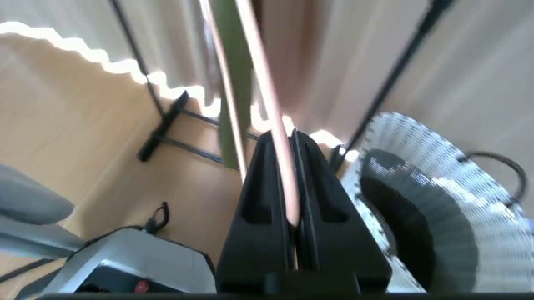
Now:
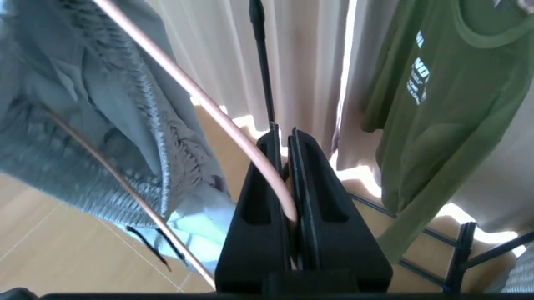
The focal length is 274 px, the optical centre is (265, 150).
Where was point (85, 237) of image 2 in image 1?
out of view
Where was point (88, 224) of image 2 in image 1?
out of view
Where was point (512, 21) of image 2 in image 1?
out of view
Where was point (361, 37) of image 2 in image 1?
out of view
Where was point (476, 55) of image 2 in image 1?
out of view
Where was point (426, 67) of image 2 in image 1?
out of view
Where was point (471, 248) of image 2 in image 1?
[341, 163]
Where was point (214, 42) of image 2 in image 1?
out of view
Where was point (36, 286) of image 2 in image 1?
out of view
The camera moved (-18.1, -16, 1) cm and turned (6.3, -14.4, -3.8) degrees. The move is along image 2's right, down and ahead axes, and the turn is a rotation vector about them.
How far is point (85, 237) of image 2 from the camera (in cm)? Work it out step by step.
Match in image 1: out of view, so can't triangulate
Depth by eye ~ 122.8 cm
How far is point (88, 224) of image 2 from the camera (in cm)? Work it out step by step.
Match in image 1: out of view, so can't triangulate
Depth by eye ~ 125.8 cm
